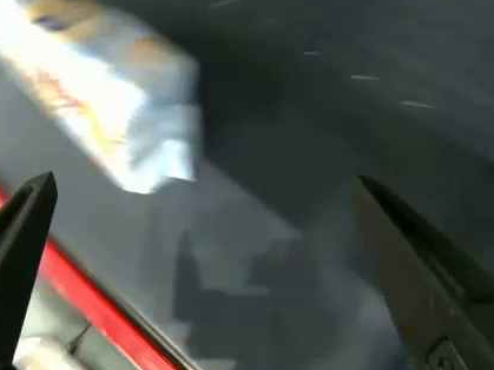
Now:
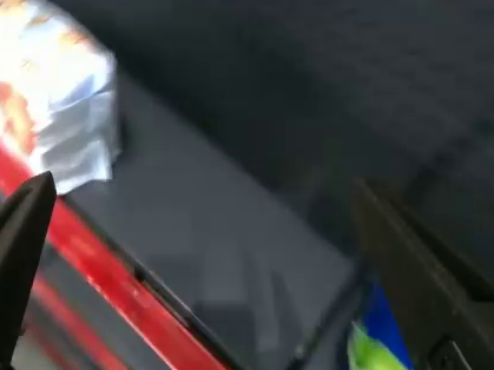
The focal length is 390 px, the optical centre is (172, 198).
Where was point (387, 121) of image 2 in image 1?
[445, 129]
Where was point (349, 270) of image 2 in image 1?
[394, 331]
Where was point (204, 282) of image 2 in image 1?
[224, 354]
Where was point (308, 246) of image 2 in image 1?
[344, 304]
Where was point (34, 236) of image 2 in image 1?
on the gripper
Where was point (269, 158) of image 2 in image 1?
[297, 193]
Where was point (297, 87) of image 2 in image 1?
[332, 94]
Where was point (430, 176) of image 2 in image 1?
out of view
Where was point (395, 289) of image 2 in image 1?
on the gripper
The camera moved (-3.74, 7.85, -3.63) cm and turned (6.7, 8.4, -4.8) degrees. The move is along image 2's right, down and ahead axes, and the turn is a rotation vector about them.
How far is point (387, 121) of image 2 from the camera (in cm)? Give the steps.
Same point in image 1: (445, 129)
Lens distortion: small
Corrected for the turn = (445, 129) rotated by (-6.7, -8.4, 4.8) degrees = (368, 198)
Shift in y = 198 - 121 = 77 px
Pixels from centre = 198 - 198 = 0 px
Depth = (focal length × move down - pixels from centre × move ahead) / shift = (390 × 7.85 - 0 × (-3.63)) / 77 = (3061.5 - 0) / 77 = 3061.5 / 77 = 39.8 cm
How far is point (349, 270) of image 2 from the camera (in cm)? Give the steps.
Same point in image 1: (394, 331)
Lens distortion: small
Corrected for the turn = (394, 331) rotated by (-6.7, -8.4, 4.8) degrees = (319, 389)
Shift in y = 389 - 270 = 119 px
Pixels from centre = 389 - 198 = 191 px
Depth = (focal length × move down - pixels from centre × move ahead) / shift = (390 × 7.85 - 191 × (-3.63)) / 119 = (3061.5 - (-693.33)) / 119 = 3754.83 / 119 = 31.6 cm
